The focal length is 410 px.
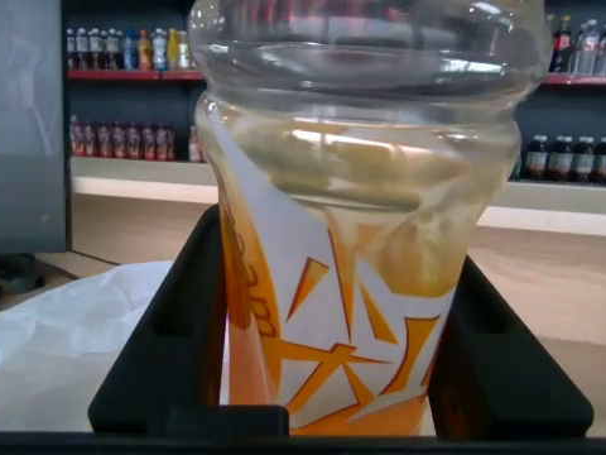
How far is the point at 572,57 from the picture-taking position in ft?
4.834

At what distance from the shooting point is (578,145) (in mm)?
1434

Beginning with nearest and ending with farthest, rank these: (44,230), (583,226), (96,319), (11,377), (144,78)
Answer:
(11,377) < (96,319) < (583,226) < (44,230) < (144,78)

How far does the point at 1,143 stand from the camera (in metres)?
0.385

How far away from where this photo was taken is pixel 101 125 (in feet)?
4.836

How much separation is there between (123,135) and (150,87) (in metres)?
0.241

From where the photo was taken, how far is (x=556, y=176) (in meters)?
1.452

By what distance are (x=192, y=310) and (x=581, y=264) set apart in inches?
18.44

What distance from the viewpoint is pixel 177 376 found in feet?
0.224

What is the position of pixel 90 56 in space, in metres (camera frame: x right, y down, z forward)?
(-0.757, -0.609, 1.421)

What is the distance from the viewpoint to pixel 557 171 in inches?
56.40

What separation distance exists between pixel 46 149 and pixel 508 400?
0.441 m

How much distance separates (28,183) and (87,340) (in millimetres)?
241

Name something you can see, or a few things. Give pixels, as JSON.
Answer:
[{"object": "bottle", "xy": [345, 253]}]

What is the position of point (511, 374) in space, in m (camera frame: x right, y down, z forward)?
(0.036, 0.026, 0.073)

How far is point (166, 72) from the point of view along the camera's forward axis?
1462mm

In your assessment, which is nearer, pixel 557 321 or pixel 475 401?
pixel 475 401

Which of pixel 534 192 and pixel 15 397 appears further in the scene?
pixel 534 192
